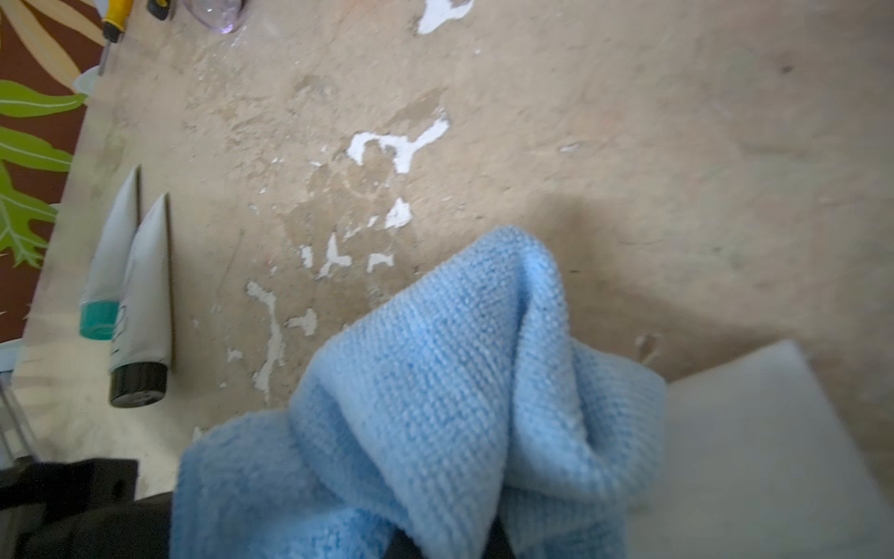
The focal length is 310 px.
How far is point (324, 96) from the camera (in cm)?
19.0
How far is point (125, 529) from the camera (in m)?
0.09
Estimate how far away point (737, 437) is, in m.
0.09
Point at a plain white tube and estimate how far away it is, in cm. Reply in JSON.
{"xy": [141, 342], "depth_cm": 21.1}
